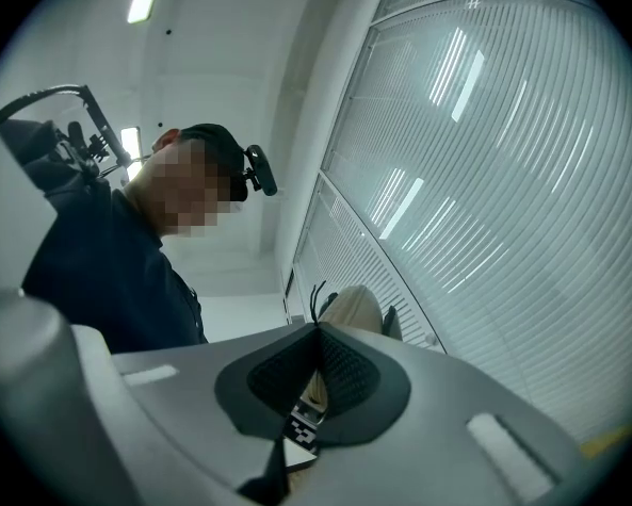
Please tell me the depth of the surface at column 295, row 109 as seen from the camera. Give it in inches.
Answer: 60.7 inches
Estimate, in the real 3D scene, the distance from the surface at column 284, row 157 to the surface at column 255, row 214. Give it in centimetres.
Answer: 100.5 centimetres
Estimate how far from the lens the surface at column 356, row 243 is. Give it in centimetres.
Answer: 81.6 centimetres
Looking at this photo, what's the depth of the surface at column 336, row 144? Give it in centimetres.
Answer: 96.7 centimetres
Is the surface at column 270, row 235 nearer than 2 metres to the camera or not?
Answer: Nope
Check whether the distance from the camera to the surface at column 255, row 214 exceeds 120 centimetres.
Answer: Yep
